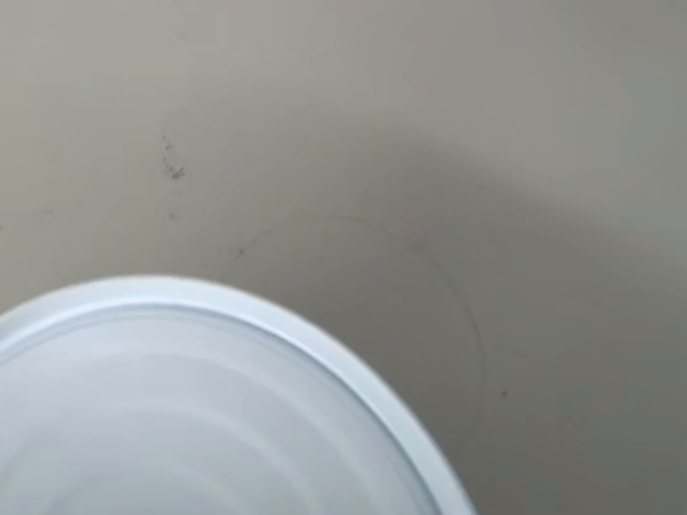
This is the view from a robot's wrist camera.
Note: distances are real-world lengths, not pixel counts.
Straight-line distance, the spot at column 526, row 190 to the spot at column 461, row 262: 2.9 centimetres.
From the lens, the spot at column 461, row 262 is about 17.6 centimetres away.
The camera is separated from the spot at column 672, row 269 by 19.0 centimetres.
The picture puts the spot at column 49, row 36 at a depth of 17.8 centimetres.
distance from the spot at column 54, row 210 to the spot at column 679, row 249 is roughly 15.5 centimetres
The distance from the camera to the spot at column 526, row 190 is 19.1 centimetres.
